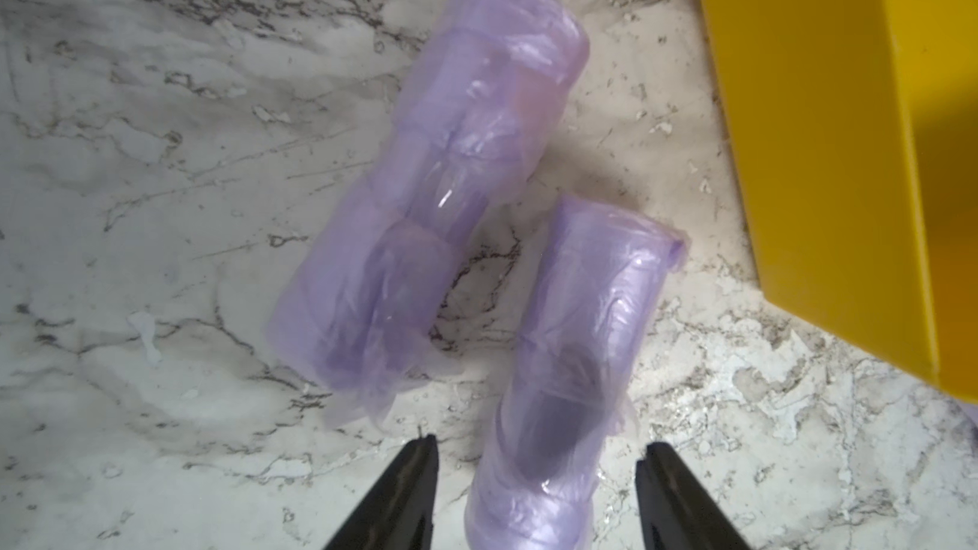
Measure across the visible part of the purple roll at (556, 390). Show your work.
Real size ≈ 3.0 cm
Edge pixels: (513, 375), (617, 412)
Size in the image = sqrt((617 - 513)^2 + (412 - 375)^2) = 110 px
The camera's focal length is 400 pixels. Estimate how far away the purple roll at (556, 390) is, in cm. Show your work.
Distance = focal length * real size / size in the image = 400 * 3.0 / 110 = 10.9 cm
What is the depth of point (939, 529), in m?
0.163
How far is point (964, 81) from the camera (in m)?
0.136
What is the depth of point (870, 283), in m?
0.091
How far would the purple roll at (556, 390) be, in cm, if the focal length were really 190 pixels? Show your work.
Distance = focal length * real size / size in the image = 190 * 3.0 / 110 = 5.2 cm
